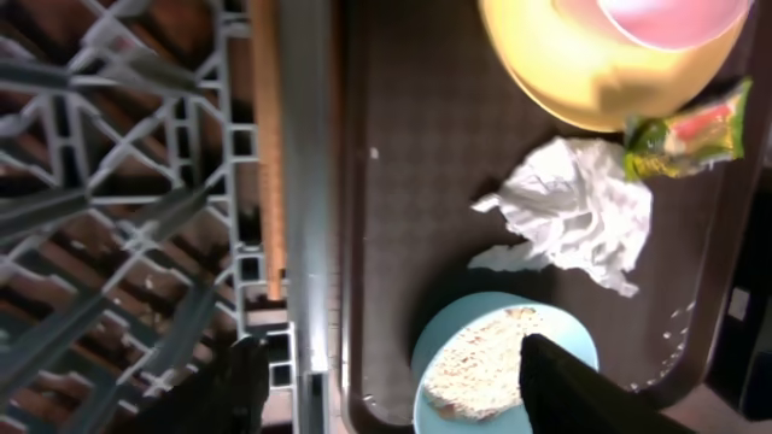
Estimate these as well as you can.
Question: A vertical line starts at the photo's centre and slides sideways. To cross the green-and-orange snack wrapper before reaching a side edge, which way should it slide, left or right?
Answer: right

Question: In a selfie-style mirrored version of this photo, is the green-and-orange snack wrapper on the left side?
Answer: yes

Question: If the image were mistakenly rotated 180 degrees, which side of centre would the pink bowl at (666, 24) land on, right or left?
Answer: left

Question: If the camera turned away from the pink bowl at (666, 24) by mistake, from which edge of the view would the pink bowl at (666, 24) leave, left or right?
Answer: right

